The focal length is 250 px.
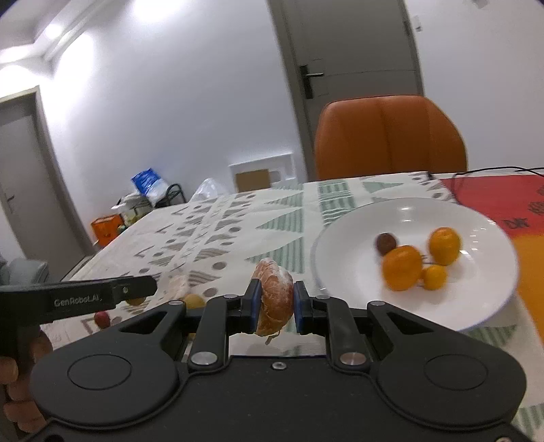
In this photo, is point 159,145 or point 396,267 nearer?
point 396,267

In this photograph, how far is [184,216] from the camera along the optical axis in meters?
0.510

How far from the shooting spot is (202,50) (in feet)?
4.549

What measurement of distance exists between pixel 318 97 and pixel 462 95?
888 millimetres

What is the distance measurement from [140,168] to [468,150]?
2.307 metres

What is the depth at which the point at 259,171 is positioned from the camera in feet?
5.593

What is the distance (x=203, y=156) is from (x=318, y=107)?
0.887m

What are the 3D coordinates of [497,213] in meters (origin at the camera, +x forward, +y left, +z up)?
(0.277, -0.330, 0.017)

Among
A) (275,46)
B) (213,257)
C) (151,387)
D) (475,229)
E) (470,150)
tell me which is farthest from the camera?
(275,46)

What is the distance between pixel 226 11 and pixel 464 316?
6.283 feet

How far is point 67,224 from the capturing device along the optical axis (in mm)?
2020

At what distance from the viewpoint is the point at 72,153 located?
1.912 m

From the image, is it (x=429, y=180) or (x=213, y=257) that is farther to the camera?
(x=429, y=180)

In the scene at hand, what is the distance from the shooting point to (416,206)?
278 millimetres

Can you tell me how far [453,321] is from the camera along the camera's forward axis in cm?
15.1

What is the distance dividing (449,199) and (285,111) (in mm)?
1421

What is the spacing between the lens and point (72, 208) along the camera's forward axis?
200.5 cm

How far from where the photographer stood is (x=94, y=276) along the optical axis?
358mm

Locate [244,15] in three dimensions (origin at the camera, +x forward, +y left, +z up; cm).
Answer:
(123.5, 23.1, 137.5)

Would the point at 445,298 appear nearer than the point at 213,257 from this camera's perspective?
Yes

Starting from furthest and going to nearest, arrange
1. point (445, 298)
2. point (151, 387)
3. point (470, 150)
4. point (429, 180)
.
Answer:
point (470, 150) > point (429, 180) > point (445, 298) > point (151, 387)

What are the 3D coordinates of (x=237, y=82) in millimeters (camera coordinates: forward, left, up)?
(1482, 281, 941)

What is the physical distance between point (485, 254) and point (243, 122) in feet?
5.431
